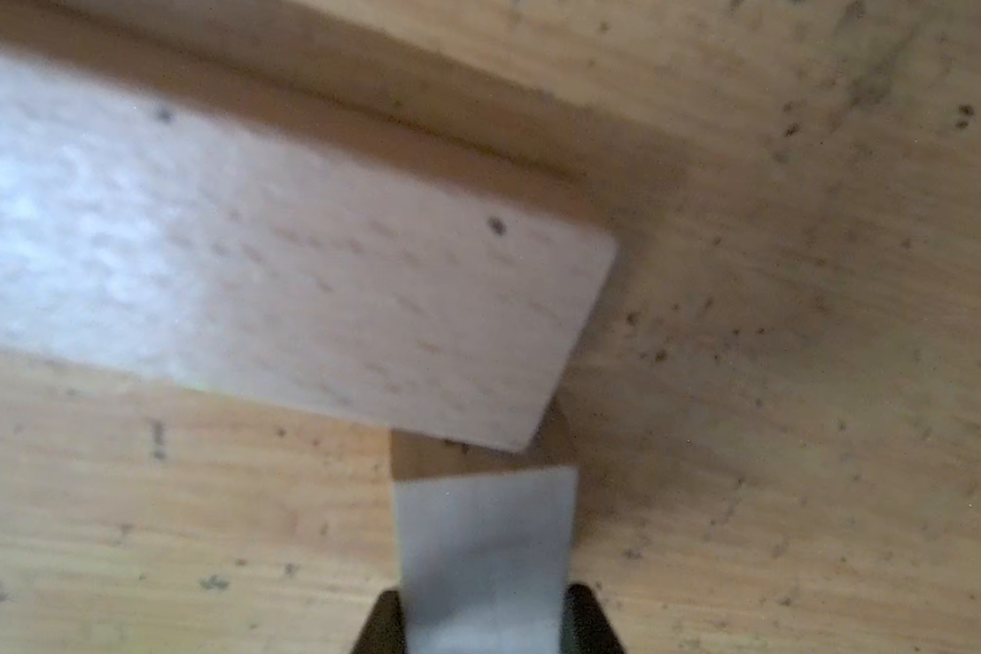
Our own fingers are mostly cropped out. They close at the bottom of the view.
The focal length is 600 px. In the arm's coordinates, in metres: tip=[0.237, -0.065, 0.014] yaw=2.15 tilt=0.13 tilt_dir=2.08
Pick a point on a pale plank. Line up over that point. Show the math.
Pale plank: at (482, 538)
Spot straight below the gripper: (466, 622)
Error right in the image ≈ 0.001 m
Error up in the image ≈ 0.026 m
Image right, in the arm's axes = (cos(yaw), sin(yaw)) = (cos(2.15), sin(2.15)) = (-0.547, 0.837)
Image up, in the arm's axes = (-sin(yaw), cos(yaw)) = (-0.837, -0.547)
Move = error right * image right + error up * image up = 0.001 * (-0.547, 0.837) + 0.026 * (-0.837, -0.547) = (-0.022, -0.013) m
New position = tip + move = (0.237, -0.065) + (-0.022, -0.013) = (0.215, -0.078) m
Distance to move = sqrt((-0.022)^2 + (-0.013)^2) = 0.026 m
Lined up before moving (within 0.02 m)? 0.026 >= 0.02, so no
